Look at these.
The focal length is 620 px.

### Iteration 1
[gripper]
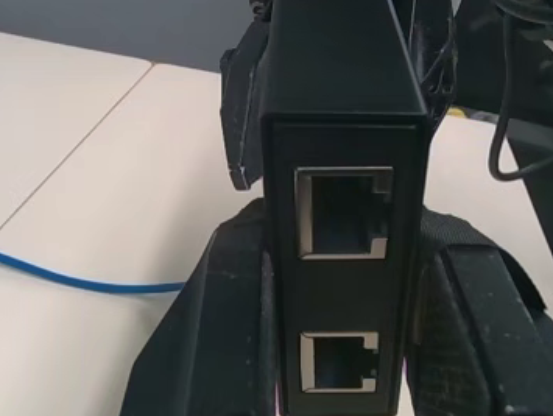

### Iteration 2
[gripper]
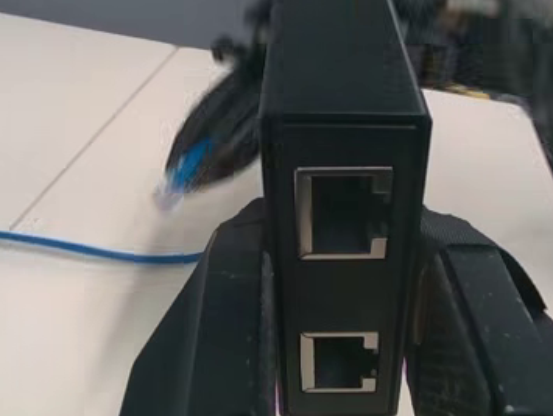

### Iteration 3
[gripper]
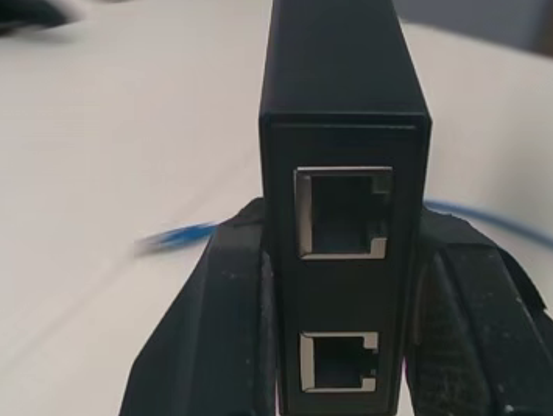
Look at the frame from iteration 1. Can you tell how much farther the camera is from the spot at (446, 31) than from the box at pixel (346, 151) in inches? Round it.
4
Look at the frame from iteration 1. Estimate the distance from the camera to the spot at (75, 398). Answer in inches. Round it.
13
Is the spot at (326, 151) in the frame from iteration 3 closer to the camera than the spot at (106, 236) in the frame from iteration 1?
yes
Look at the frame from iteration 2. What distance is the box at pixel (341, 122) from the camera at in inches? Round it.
3
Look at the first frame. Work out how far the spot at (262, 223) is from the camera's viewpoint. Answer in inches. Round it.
3
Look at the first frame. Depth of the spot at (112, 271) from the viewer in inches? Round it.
16
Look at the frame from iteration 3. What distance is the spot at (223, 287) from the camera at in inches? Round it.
3
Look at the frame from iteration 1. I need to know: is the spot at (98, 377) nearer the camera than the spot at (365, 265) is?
no
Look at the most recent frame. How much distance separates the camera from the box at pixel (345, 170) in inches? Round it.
3
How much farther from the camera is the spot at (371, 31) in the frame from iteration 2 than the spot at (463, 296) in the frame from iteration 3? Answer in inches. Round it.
1
